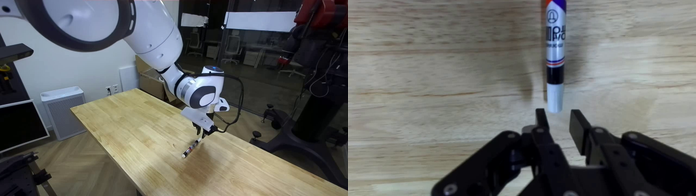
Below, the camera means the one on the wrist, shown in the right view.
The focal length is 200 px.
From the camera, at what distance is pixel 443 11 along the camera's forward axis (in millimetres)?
155

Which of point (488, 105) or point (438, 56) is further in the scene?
point (488, 105)

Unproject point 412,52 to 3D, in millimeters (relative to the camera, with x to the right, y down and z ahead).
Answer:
(-93, -39, 167)

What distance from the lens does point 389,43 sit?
16.3 centimetres

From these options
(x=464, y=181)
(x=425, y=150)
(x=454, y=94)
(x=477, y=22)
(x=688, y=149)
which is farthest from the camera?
(x=688, y=149)

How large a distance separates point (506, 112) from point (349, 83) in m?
0.14

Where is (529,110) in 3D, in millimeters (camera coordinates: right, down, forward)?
(7, 12, 200)

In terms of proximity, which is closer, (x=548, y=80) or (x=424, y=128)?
(x=548, y=80)

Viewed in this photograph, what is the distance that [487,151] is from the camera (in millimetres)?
106

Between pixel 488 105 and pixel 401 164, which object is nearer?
pixel 488 105

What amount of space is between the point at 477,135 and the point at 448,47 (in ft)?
0.30

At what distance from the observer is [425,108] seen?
0.624 ft

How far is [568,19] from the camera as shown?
16.5cm

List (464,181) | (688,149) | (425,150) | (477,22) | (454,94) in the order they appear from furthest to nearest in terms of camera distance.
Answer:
(688,149)
(425,150)
(454,94)
(477,22)
(464,181)

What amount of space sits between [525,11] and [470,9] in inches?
1.70

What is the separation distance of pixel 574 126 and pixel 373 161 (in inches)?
8.34

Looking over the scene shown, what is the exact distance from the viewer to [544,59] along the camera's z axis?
7.01 inches

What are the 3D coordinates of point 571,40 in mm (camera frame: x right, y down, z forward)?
(42, -50, 173)

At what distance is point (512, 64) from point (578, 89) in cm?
6.9

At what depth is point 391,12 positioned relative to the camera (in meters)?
0.15

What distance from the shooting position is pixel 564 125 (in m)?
0.21

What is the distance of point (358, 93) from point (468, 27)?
118mm

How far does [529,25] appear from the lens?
6.46 inches
